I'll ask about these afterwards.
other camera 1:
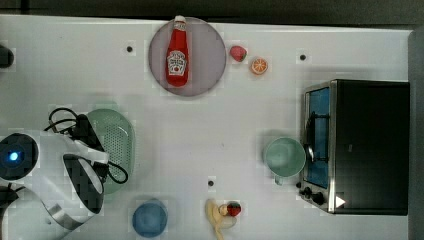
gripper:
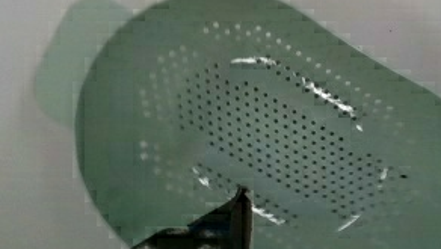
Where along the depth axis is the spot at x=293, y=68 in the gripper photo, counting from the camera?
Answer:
Roughly 318 mm.
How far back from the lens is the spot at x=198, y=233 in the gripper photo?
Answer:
About 126 mm from the camera.
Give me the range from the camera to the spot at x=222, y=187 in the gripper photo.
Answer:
Close to 323 mm.
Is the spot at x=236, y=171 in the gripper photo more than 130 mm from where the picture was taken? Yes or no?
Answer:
Yes.
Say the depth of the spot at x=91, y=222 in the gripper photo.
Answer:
Its depth is about 337 mm.
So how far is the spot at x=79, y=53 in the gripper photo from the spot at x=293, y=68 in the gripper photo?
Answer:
About 148 mm, straight-line.
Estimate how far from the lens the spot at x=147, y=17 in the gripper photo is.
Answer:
Its depth is about 328 mm.
